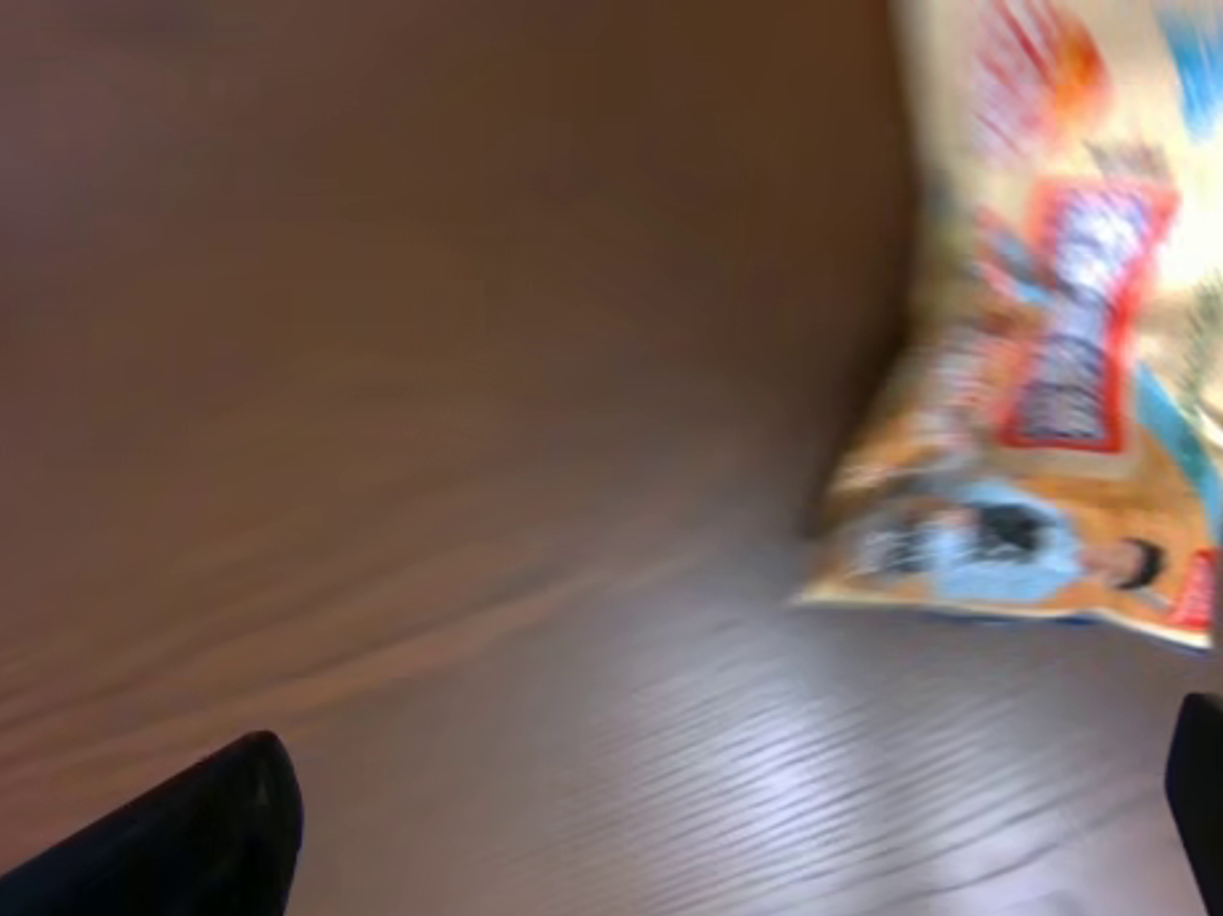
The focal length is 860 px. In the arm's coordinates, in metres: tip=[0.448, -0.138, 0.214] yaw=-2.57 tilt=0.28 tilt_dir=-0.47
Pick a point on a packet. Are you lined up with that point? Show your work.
Packet: at (1136, 128)
Going straight down, the gripper lands at: (802, 457)
Gap right in the picture ≈ 0.088 m
Gap up in the picture ≈ 0.102 m
Picture right, in the arm's axes = (cos(yaw), sin(yaw)) = (cos(-2.57), sin(-2.57)) = (-0.841, -0.541)
Picture up, in the arm's axes = (-sin(yaw), cos(yaw)) = (0.541, -0.841)
Move = gap right × picture right + gap up × picture up = 0.088 × (-0.841, -0.541) + 0.102 × (0.541, -0.841) = (-0.019, -0.133) m
Goal = tip + move = (0.448, -0.138) + (-0.019, -0.133) = (0.429, -0.271) m
Length of the move = √((-0.019)² + (-0.133)²) = 0.134 m
Lined up (within 0.02 m)? 0.134 ≥ 0.02, so no
